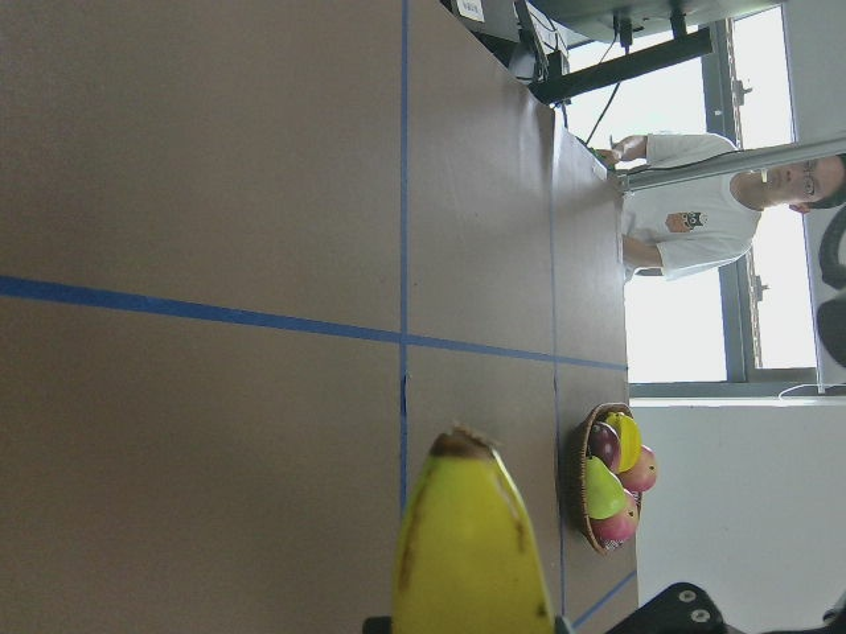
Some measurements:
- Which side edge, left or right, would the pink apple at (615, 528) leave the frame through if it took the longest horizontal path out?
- left
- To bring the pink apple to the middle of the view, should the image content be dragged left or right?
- left
